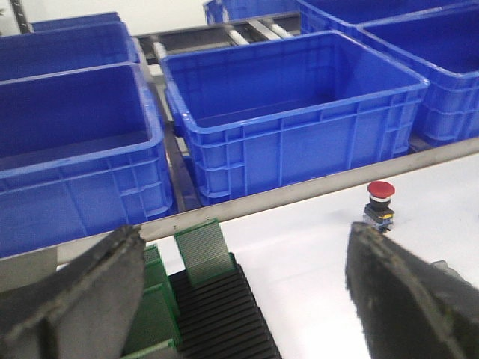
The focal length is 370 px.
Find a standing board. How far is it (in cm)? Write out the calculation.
Position in the image: (203, 250)
Edge pixels: (193, 226), (215, 277)
Span in pixels = sqrt((215 - 193)**2 + (277 - 226)**2) = 56 px
Actual span ~ 7.5 cm
Depth = focal length * actual span / span in pixels = 370 * 7.5 / 56 = 49.6 cm
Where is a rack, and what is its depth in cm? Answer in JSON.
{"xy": [224, 313], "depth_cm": 43.1}
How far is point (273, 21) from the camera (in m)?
1.445
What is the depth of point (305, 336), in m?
0.431
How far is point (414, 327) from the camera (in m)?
0.080
